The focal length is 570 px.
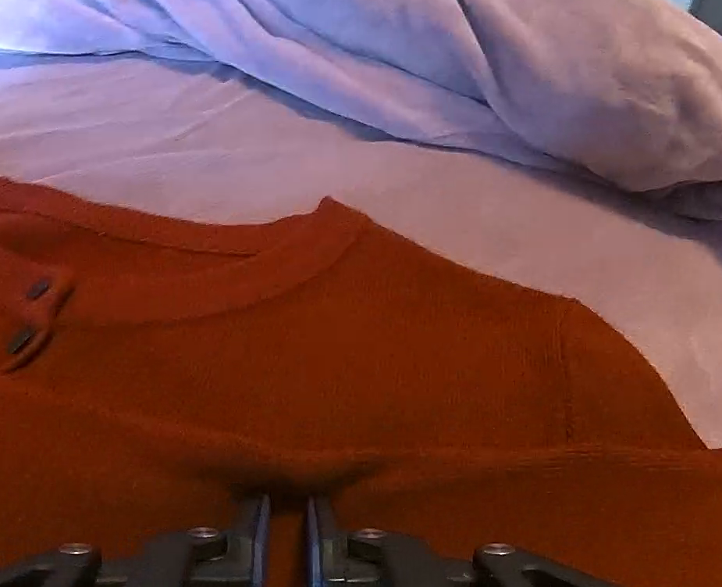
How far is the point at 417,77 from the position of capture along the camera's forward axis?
1.225 ft

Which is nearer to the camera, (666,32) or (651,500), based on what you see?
(651,500)

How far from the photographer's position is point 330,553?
0.095m

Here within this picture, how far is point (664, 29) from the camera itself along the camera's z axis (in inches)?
12.58

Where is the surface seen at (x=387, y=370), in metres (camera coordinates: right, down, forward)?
(0.009, 0.024, 0.185)

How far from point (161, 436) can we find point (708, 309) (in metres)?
0.284

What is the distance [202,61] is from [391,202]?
0.221 meters

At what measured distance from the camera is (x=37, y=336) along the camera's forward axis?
0.165 meters

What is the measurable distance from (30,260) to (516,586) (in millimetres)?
190

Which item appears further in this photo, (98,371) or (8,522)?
(98,371)

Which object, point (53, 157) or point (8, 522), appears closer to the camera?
point (8, 522)

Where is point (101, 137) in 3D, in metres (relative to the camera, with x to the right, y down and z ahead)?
(-0.141, -0.091, 0.296)

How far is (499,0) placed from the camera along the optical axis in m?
0.345

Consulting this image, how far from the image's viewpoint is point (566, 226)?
0.313 metres

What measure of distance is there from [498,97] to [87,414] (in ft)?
1.014

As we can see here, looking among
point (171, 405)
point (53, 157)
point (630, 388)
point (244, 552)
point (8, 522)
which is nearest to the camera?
point (244, 552)

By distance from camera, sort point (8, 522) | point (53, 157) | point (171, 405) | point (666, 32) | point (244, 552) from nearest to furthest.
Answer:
point (244, 552), point (8, 522), point (171, 405), point (53, 157), point (666, 32)

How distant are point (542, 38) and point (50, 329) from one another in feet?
1.049

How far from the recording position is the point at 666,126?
31.4 centimetres

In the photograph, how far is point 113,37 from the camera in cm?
39.9

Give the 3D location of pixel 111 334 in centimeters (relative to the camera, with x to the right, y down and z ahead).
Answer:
(-7.9, 1.2, 17.4)

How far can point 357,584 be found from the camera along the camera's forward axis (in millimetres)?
87

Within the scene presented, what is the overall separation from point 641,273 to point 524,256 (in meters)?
0.072
